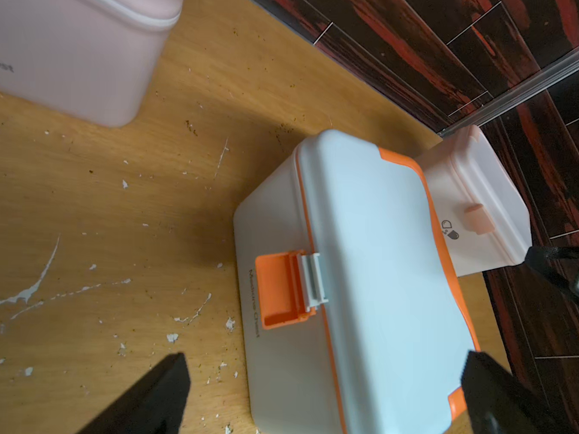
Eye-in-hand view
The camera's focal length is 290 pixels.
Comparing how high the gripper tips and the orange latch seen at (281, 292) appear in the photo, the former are lower.
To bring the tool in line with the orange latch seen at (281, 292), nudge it left.
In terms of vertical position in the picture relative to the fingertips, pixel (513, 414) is further down.
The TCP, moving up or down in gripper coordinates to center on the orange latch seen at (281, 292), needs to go 0.05 m down.
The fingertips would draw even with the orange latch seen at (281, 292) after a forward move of 0.09 m.
